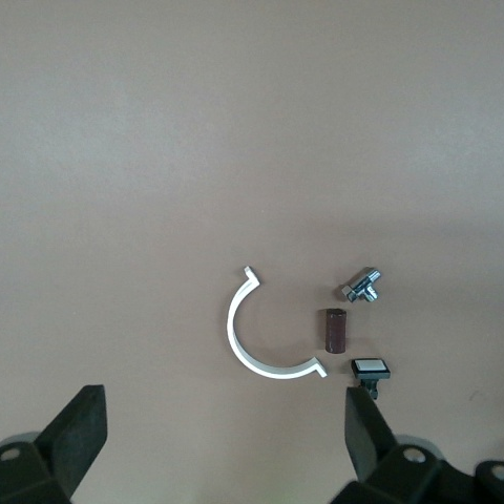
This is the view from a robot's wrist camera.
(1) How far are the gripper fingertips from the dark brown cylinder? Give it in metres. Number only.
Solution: 0.443
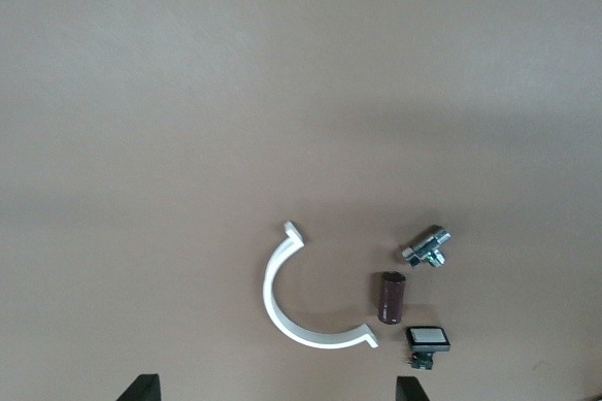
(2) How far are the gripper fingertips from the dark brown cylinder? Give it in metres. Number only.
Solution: 0.338
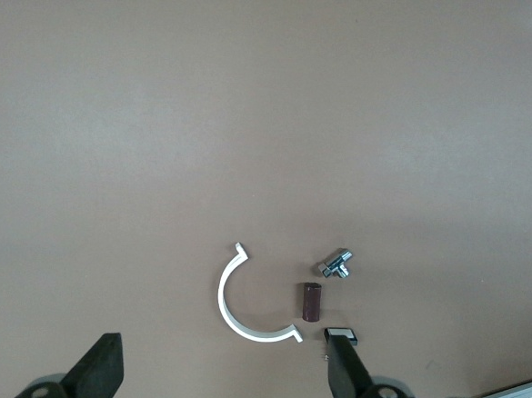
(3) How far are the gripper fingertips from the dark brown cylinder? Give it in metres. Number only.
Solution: 0.439
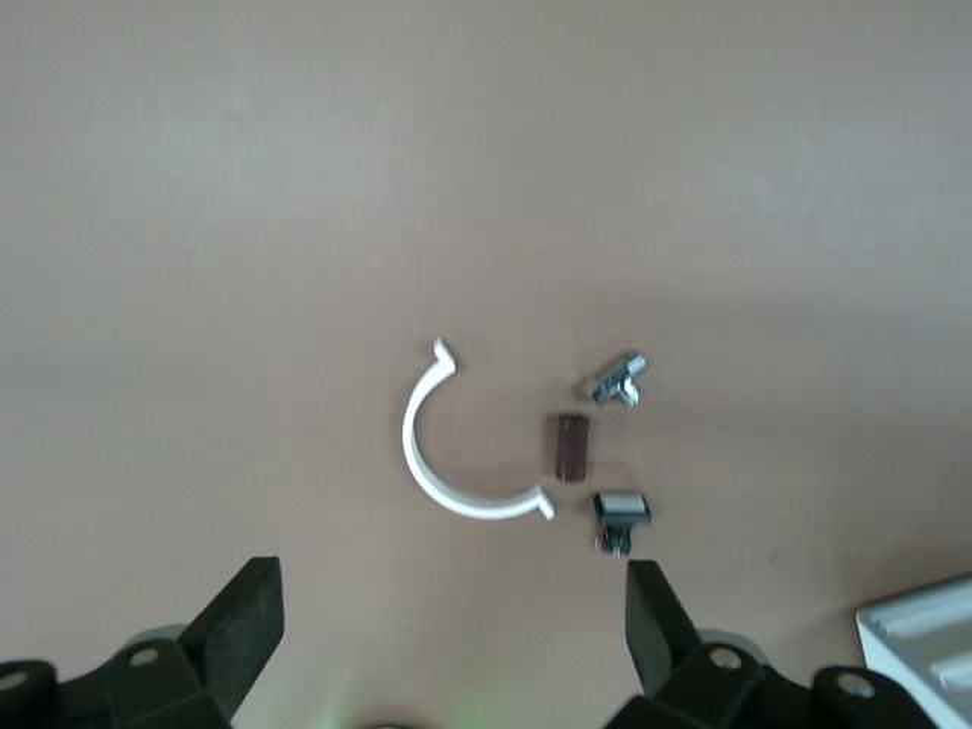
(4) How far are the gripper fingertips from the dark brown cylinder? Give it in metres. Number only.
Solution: 0.386
